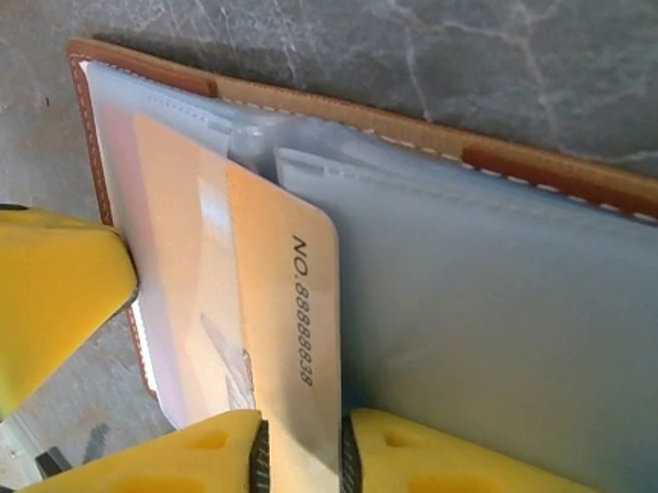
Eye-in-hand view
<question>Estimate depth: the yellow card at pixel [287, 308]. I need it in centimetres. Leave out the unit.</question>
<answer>8.9</answer>
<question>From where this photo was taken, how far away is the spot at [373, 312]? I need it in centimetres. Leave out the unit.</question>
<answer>8.0</answer>
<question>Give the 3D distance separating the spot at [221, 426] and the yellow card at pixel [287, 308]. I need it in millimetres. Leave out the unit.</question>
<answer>19</answer>
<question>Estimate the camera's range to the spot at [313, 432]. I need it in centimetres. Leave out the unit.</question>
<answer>9.6</answer>
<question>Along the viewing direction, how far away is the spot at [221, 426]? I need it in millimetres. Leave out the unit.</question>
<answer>84</answer>
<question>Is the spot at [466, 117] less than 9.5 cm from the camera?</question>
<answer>yes</answer>
